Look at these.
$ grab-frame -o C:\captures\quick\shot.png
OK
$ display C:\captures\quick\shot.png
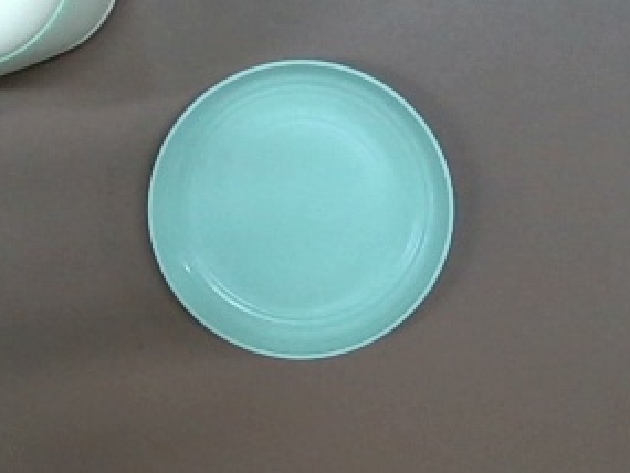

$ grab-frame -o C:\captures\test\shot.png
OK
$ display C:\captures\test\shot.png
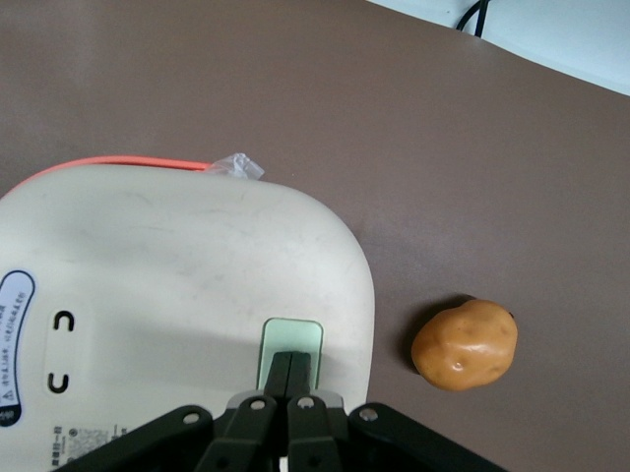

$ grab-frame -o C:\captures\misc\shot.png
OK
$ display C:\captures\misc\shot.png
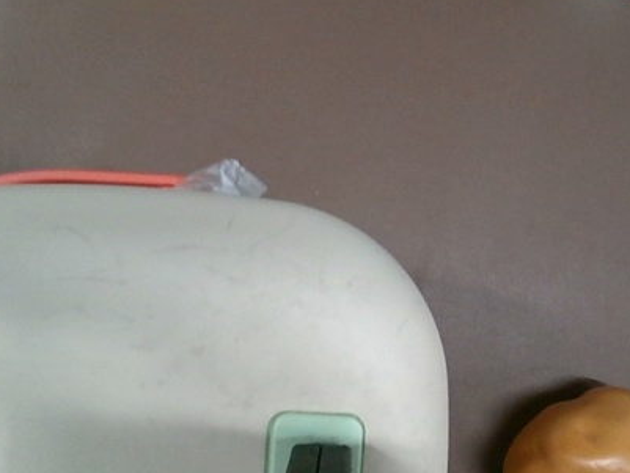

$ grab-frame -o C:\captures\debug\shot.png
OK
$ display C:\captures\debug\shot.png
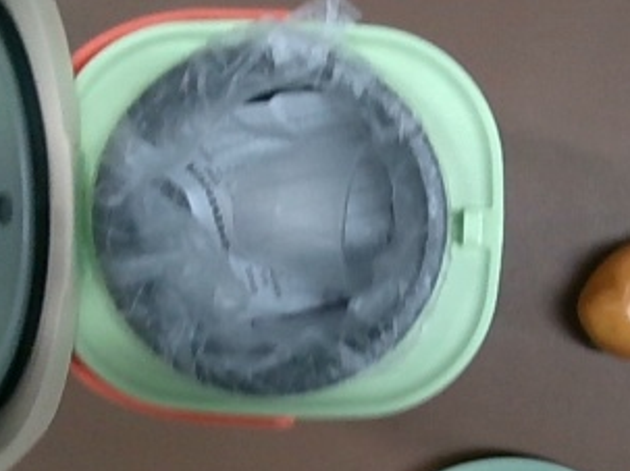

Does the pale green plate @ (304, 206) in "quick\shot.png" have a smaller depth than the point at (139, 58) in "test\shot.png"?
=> no
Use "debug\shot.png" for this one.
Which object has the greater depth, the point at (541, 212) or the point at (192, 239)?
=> the point at (541, 212)
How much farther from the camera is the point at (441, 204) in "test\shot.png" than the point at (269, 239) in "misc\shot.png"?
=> 17.6 centimetres
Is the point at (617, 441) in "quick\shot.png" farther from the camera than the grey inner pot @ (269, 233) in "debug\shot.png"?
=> yes
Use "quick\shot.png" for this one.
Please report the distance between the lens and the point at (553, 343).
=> roughly 59.7 centimetres
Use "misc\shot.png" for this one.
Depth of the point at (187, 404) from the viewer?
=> roughly 16.5 centimetres
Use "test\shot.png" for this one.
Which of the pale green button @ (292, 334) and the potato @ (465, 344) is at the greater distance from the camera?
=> the potato
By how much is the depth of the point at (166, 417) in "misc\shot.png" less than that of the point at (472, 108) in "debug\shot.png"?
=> 14.4 centimetres
